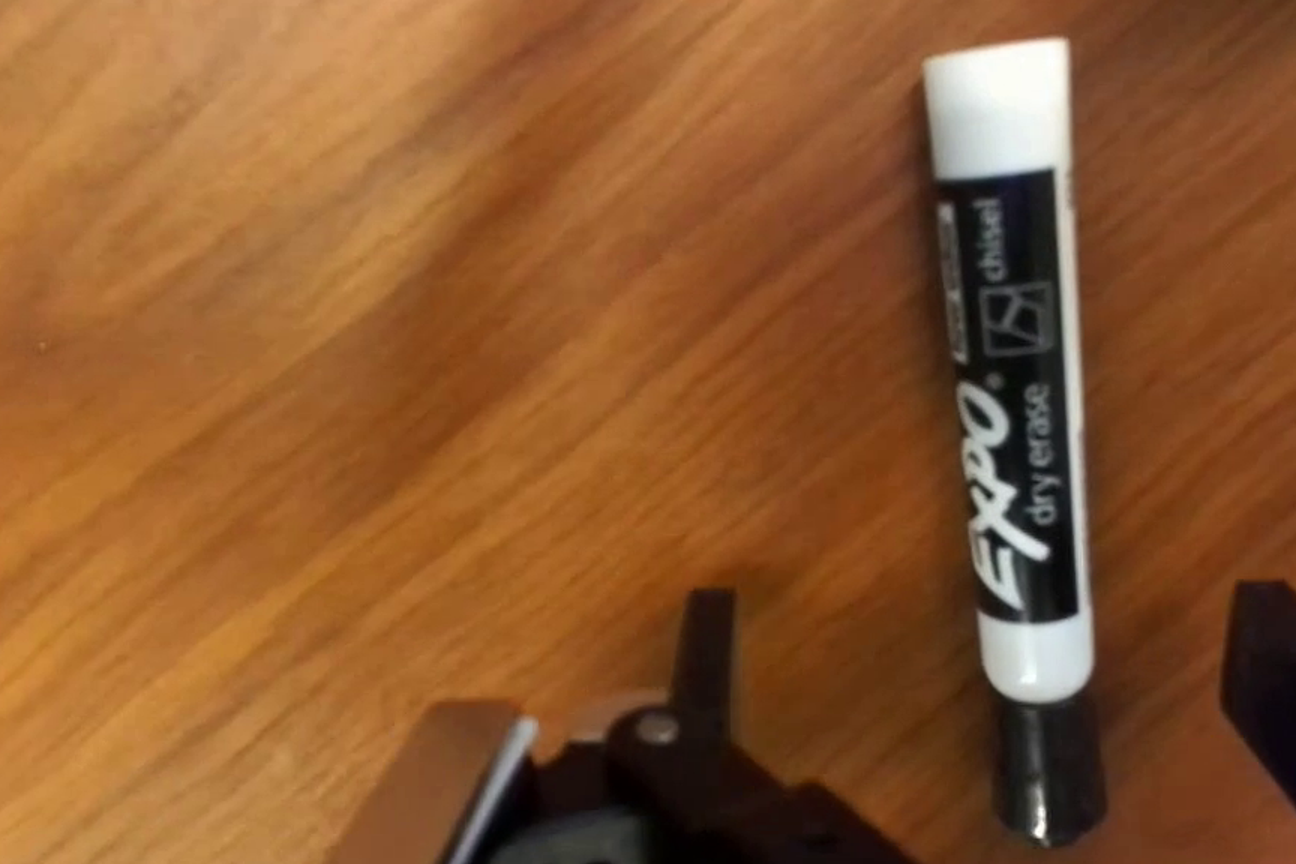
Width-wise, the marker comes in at 16 mm.
